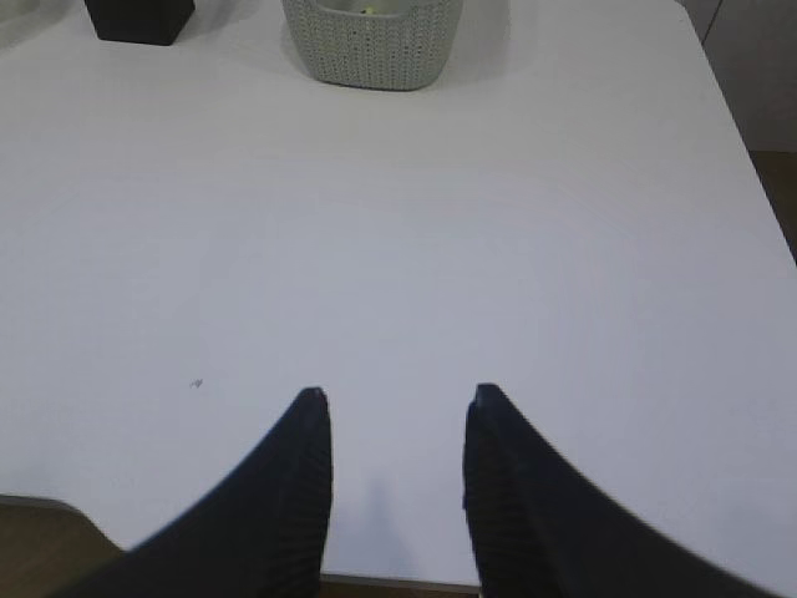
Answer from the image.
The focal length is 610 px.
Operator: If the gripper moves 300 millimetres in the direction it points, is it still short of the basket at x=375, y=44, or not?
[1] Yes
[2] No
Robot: [1]
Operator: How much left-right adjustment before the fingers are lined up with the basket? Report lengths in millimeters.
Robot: left: 7 millimetres
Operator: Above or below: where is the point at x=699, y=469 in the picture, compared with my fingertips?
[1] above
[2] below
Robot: [2]
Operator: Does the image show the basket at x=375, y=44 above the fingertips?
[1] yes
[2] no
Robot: [1]
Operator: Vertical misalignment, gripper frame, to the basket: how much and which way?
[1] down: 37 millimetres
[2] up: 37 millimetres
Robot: [2]
